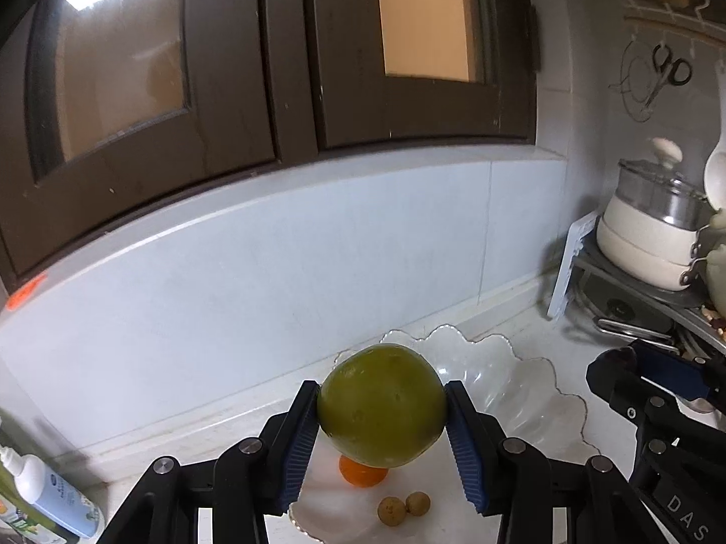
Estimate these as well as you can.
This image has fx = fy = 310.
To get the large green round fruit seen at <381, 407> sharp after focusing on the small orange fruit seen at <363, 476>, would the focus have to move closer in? yes
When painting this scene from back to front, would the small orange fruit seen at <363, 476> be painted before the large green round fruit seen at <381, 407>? yes
